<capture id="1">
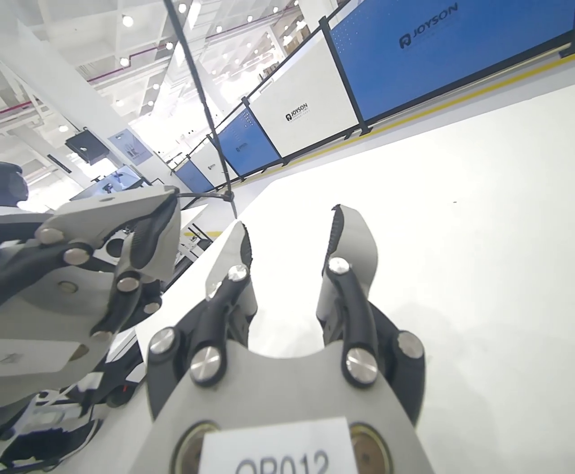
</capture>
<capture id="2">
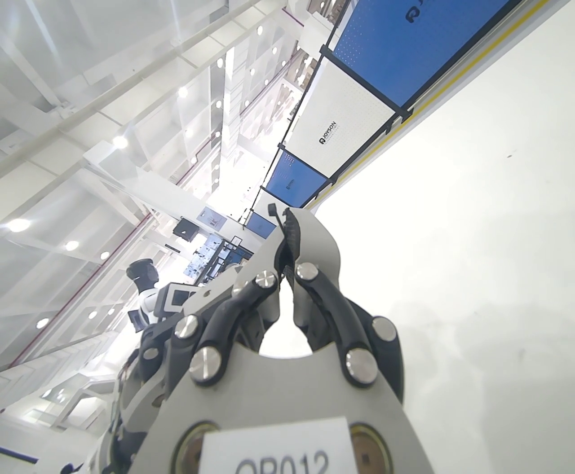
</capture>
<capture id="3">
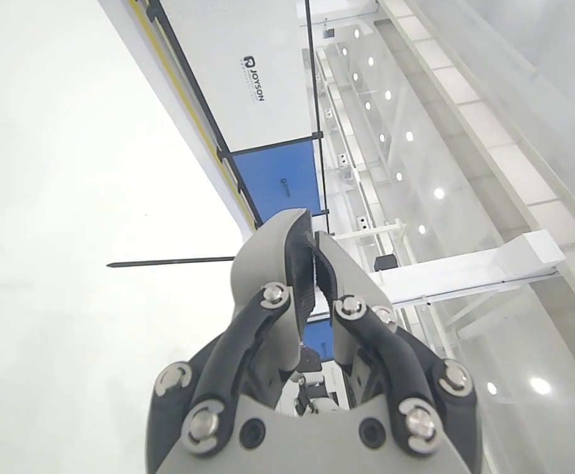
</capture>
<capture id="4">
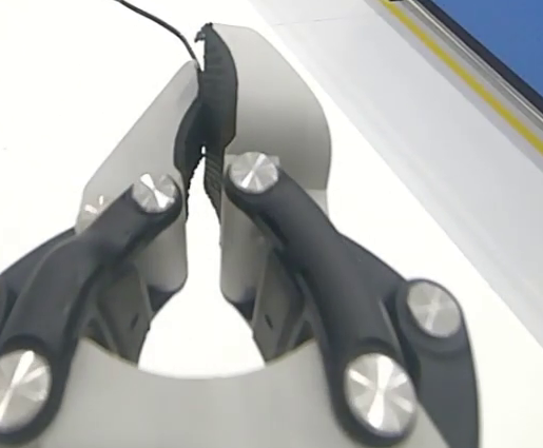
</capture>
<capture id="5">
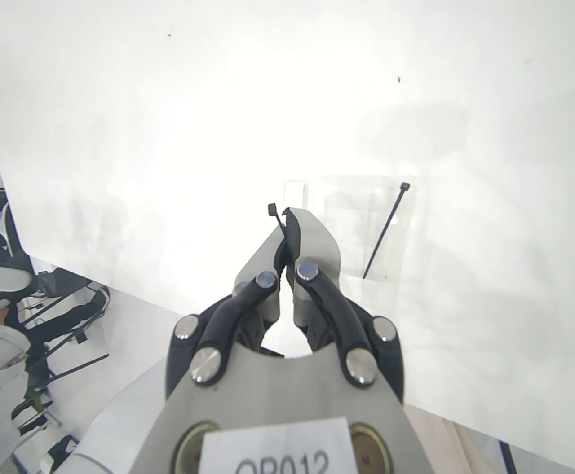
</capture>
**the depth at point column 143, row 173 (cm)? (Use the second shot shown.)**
500

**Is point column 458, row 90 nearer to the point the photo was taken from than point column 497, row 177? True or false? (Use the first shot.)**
False.

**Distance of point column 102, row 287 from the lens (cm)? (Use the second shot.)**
580

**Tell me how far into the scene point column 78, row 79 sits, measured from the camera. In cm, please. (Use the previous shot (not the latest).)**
41

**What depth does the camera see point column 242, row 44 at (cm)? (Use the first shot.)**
518

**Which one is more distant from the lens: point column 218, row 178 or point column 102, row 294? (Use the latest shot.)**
point column 102, row 294

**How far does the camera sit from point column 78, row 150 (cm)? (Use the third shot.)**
28

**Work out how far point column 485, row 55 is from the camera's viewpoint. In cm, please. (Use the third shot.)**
383

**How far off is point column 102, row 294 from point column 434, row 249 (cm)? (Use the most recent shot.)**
242

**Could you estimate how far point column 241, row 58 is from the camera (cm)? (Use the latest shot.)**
19

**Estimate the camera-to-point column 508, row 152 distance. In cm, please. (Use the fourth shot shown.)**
199

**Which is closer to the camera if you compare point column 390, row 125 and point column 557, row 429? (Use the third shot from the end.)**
point column 557, row 429

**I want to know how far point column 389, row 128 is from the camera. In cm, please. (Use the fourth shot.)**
173

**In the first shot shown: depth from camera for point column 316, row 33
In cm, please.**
185

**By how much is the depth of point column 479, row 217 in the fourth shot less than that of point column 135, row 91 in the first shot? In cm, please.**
336

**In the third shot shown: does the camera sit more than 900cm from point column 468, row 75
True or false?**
False.

